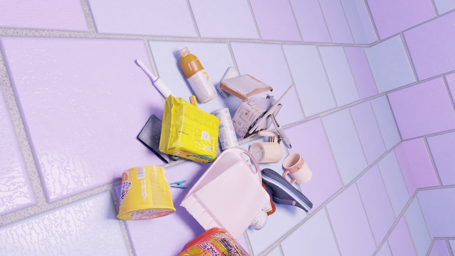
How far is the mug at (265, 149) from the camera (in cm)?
122.6
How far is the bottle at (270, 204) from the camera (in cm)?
116.2
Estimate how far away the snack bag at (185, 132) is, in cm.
95.7
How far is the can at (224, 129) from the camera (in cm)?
111.9
